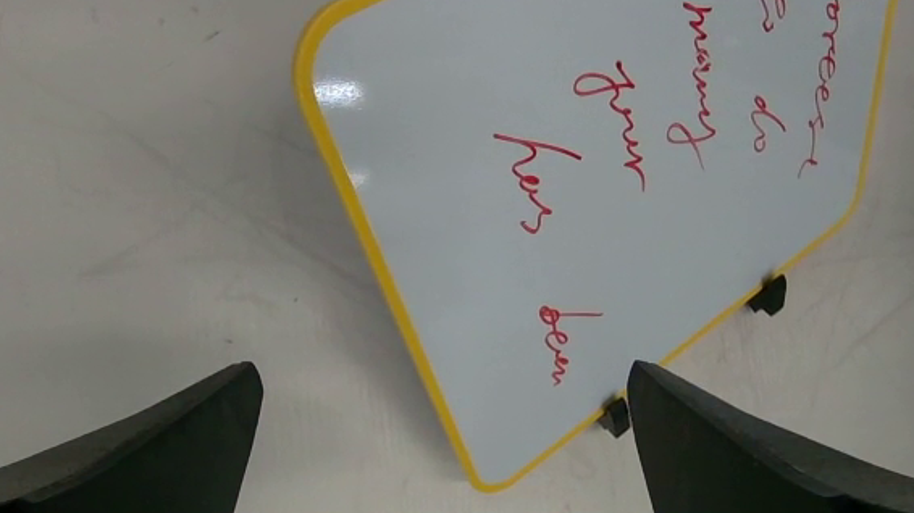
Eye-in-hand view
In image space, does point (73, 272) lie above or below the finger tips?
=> Above.
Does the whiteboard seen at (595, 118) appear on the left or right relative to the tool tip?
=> Right.
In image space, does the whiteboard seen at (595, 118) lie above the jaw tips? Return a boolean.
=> True.
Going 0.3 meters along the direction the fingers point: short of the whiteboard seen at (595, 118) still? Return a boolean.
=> False
